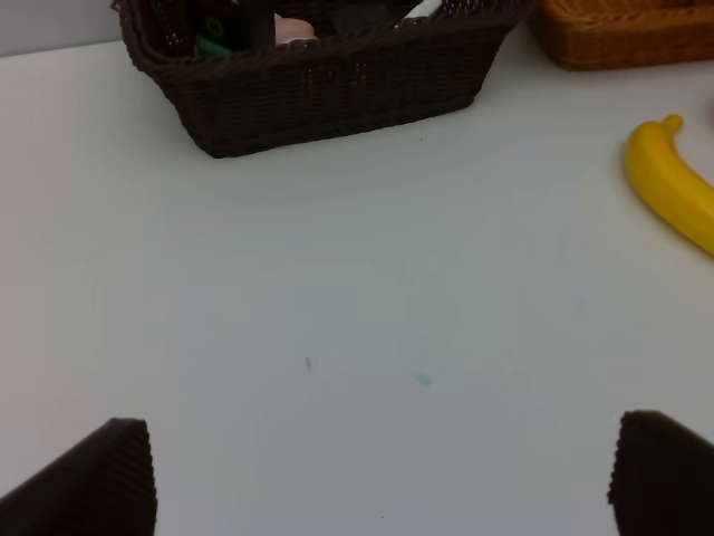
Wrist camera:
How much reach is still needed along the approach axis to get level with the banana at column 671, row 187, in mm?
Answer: 317
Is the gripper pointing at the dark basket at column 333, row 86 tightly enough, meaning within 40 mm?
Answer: Yep
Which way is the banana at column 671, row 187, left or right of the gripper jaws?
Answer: right
